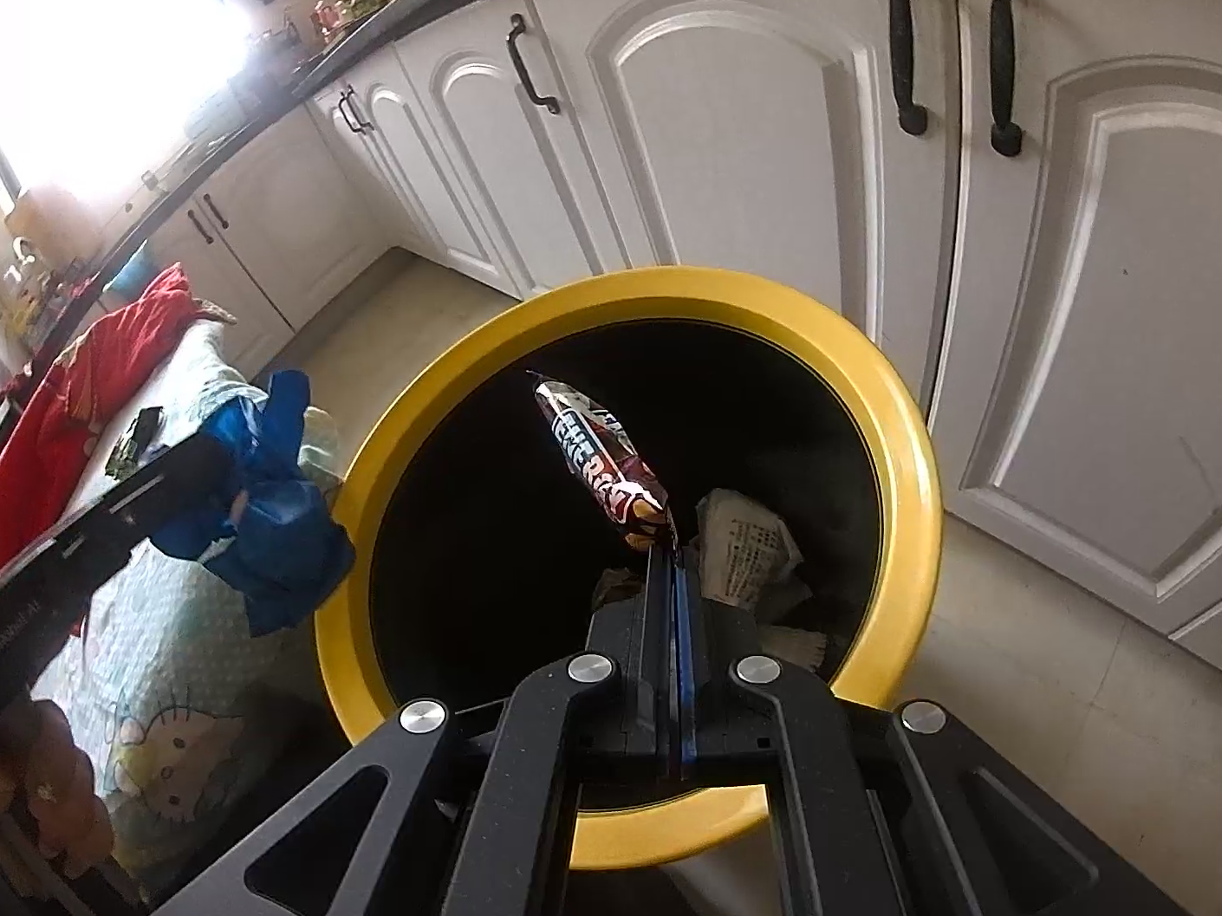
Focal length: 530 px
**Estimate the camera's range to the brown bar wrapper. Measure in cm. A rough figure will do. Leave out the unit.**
13

